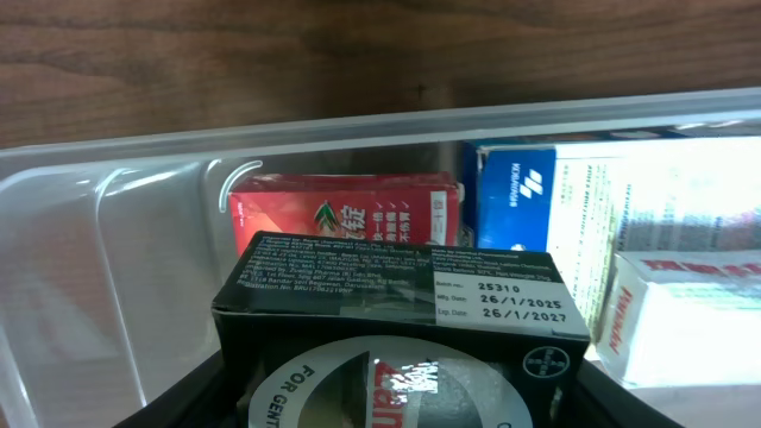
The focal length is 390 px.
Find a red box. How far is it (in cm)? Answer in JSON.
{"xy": [389, 208], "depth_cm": 14.4}
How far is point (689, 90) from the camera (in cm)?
17.3
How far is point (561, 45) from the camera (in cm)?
16.6
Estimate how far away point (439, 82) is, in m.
0.17
